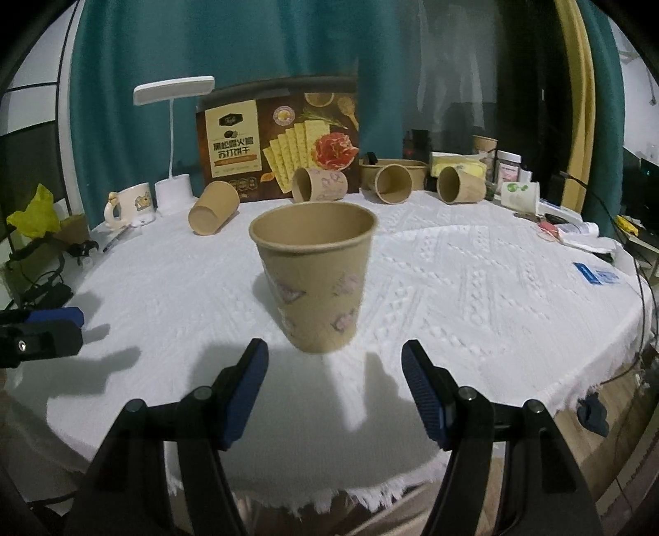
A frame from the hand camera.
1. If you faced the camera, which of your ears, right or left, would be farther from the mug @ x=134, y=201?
left
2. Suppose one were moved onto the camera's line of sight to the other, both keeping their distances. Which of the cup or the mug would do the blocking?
the cup
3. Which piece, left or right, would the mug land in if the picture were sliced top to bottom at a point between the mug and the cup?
left
